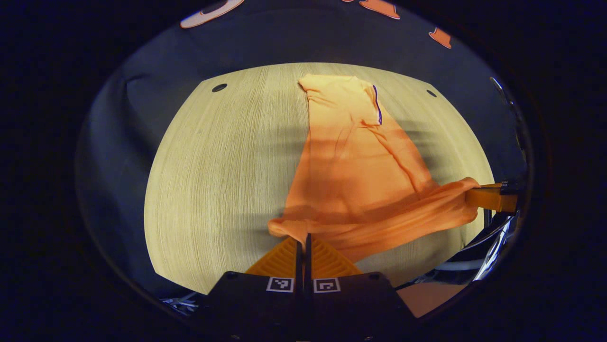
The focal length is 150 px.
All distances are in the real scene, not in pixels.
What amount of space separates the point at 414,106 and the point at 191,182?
23.67 inches

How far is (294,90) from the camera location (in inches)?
13.61

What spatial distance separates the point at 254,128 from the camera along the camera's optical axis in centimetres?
28.5

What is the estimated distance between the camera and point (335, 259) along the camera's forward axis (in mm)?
99

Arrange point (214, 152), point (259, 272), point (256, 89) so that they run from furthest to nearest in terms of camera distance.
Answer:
point (256, 89), point (214, 152), point (259, 272)

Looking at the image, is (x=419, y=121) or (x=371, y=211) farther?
(x=419, y=121)

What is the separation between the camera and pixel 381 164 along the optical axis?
234mm

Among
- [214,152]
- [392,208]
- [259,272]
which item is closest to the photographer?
[259,272]

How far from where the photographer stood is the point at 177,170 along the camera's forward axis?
25.1 centimetres

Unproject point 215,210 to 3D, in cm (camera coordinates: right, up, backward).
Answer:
(-14.3, -6.5, -21.0)

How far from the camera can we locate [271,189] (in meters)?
0.224

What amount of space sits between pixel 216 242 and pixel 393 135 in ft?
1.286

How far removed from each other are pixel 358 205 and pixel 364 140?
0.139 m

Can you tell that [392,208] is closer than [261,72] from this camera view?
Yes

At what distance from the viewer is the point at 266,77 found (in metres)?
0.395

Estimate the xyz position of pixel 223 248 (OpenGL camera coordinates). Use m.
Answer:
(-0.123, -0.127, -0.183)

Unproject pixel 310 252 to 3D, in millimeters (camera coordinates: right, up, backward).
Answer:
(5, -72, -110)

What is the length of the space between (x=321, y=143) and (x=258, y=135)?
0.400 ft

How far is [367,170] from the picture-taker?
229 mm

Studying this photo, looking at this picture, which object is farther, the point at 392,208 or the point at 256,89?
the point at 256,89

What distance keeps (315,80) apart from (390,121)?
250 millimetres

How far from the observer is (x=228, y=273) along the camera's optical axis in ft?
0.214
